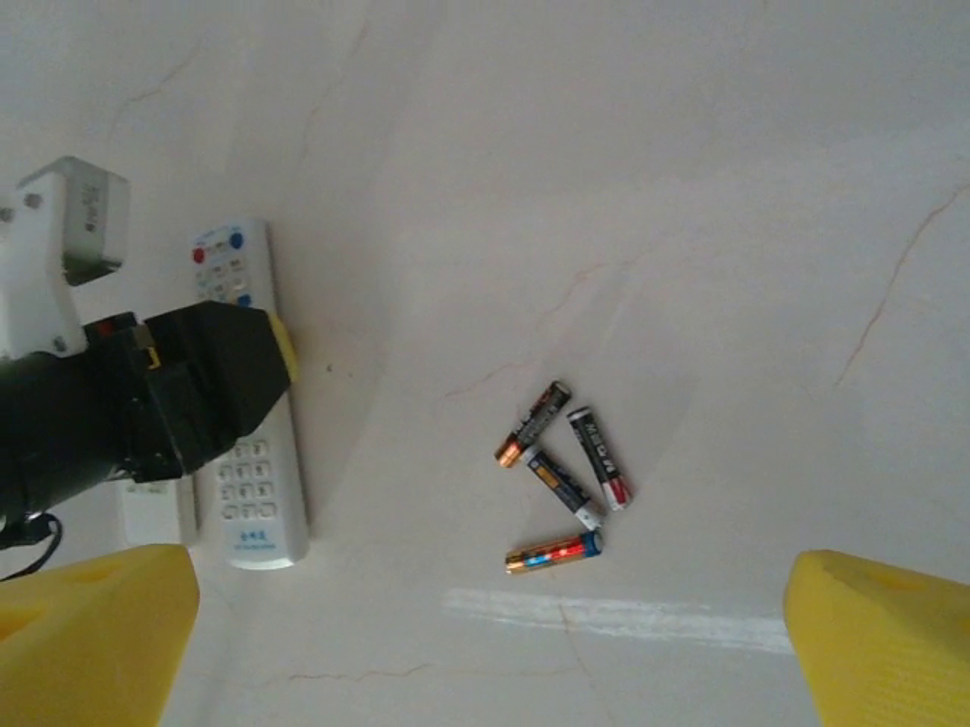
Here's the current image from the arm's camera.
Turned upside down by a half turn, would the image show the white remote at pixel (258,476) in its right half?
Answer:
Yes
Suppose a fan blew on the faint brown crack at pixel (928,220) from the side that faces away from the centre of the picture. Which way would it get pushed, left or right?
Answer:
Left
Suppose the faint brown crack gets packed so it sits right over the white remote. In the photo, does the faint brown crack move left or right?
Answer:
Left
